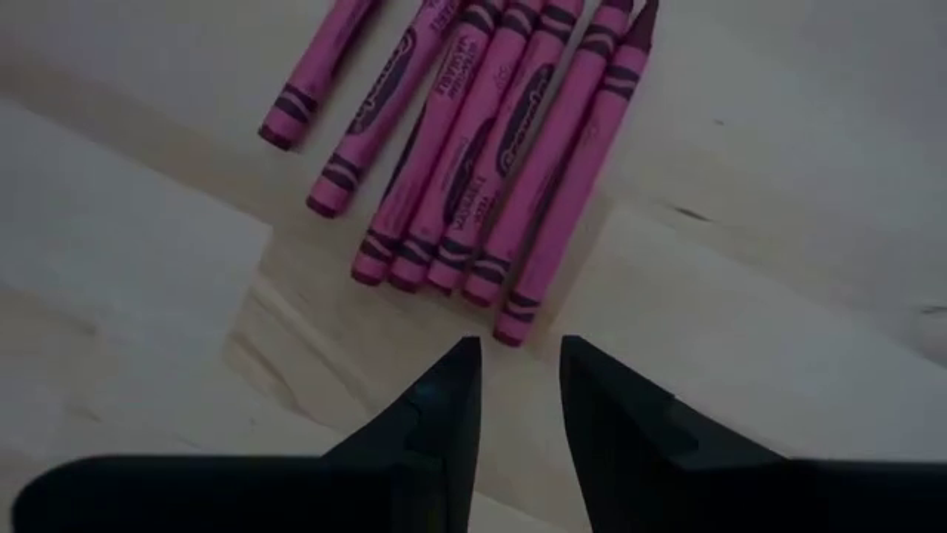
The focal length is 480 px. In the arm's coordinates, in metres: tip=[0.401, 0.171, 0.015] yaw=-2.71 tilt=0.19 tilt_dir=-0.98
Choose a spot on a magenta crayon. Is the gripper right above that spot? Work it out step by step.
Magenta crayon: pixel (425, 34)
Where the gripper would land: (521, 329)
Error right in the image ≈ -0.024 m
Error up in the image ≈ 0.072 m
Image right, in the arm's axes = (cos(yaw), sin(yaw)) = (cos(-2.71), sin(-2.71)) = (-0.908, -0.418)
Image up, in the arm's axes = (-sin(yaw), cos(yaw)) = (0.418, -0.908)
Move = error right × image right + error up × image up = -0.024 × (-0.908, -0.418) + 0.072 × (0.418, -0.908) = (0.052, -0.055) m
Target = tip + move = (0.401, 0.171) + (0.052, -0.055) = (0.453, 0.116) m
Length of the move = √(0.052² + (-0.055)²) = 0.076 m
Lined up (within 0.02 m)? 0.076 ≥ 0.02, so no
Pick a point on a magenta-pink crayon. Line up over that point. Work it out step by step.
Magenta-pink crayon: pixel (534, 184)
Where the gripper would land: (521, 329)
Error right in the image ≈ 0.002 m
Error up in the image ≈ 0.036 m
Image right, in the arm's axes = (cos(yaw), sin(yaw)) = (cos(-2.71), sin(-2.71)) = (-0.908, -0.418)
Image up, in the arm's axes = (-sin(yaw), cos(yaw)) = (0.418, -0.908)
Move = error right × image right + error up × image up = 0.002 × (-0.908, -0.418) + 0.036 × (0.418, -0.908) = (0.013, -0.034) m
Target = tip + move = (0.401, 0.171) + (0.013, -0.034) = (0.414, 0.137) m
Length of the move = √(0.013² + (-0.034)²) = 0.036 m
Lined up before moving (within 0.02 m)? 0.036 ≥ 0.02, so no
